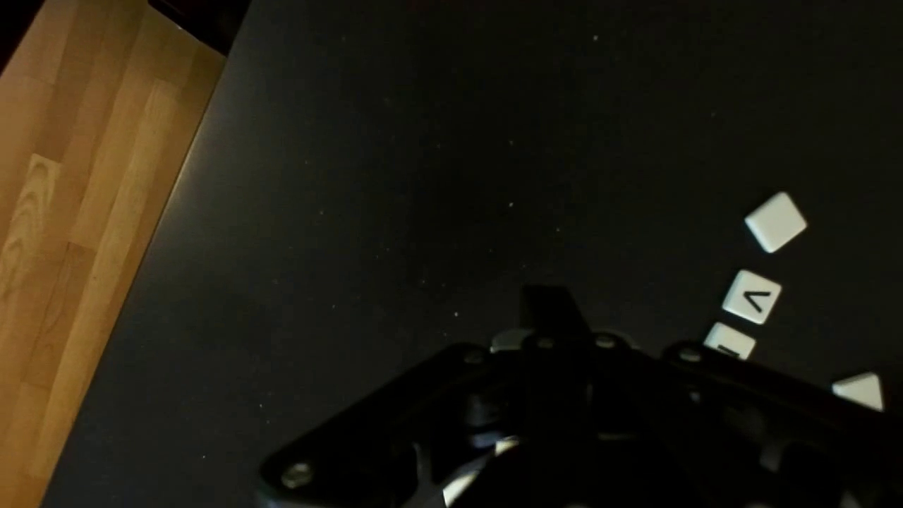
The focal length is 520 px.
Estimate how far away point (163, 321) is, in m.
0.206
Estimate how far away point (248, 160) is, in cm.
19.7
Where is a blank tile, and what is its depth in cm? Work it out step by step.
Location: (776, 223)
Edge pixels: (756, 237), (796, 207)
Apparent span = sqrt((796 - 756)^2 + (237 - 207)^2) = 50 px
Physical span: about 2.0 cm
Depth = focal length * physical span / apparent span = 520 * 2.0 / 50 = 20.8 cm
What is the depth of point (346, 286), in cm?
20.9
